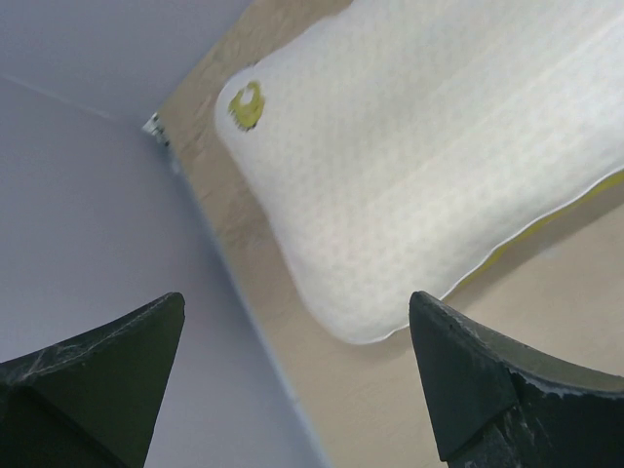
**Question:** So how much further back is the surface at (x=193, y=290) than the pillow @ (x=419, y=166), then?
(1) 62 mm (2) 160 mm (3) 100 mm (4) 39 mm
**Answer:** 2

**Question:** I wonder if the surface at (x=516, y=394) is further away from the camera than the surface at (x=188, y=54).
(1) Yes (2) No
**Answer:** 2

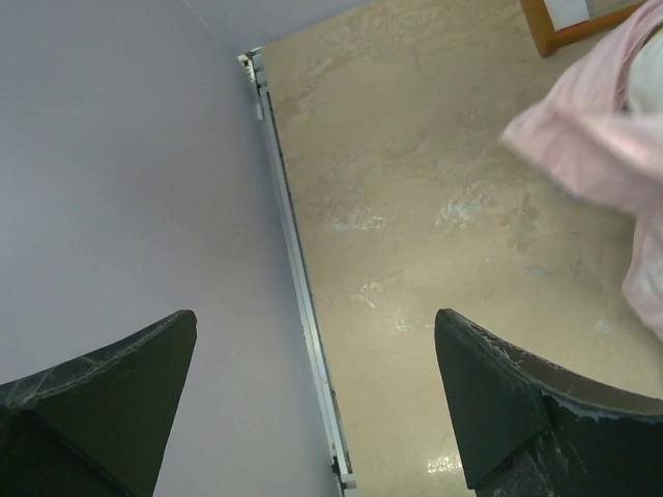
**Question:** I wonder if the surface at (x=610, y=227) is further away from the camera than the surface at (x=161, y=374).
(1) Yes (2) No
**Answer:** 1

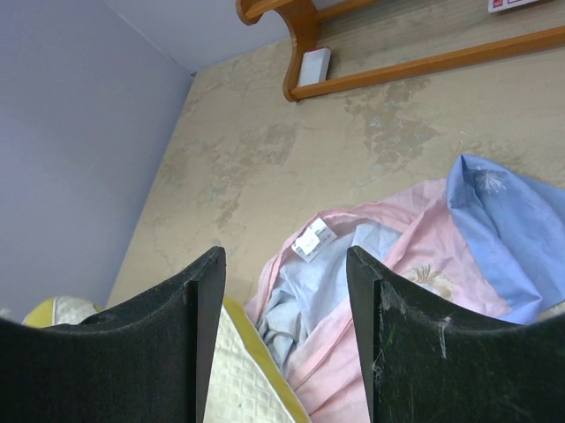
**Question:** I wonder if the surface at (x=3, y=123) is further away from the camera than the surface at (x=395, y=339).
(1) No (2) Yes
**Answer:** 2

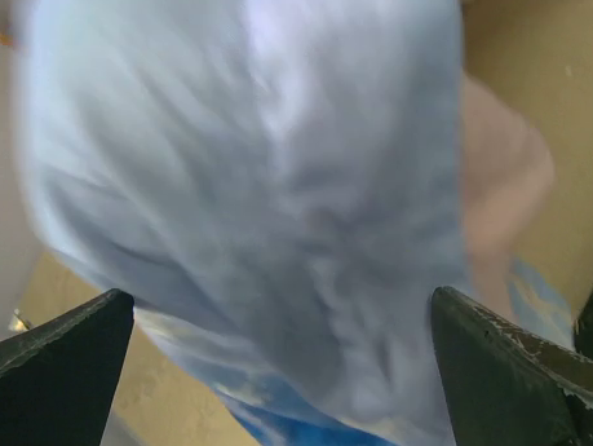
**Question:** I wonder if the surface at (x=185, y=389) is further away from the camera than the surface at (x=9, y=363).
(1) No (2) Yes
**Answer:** 2

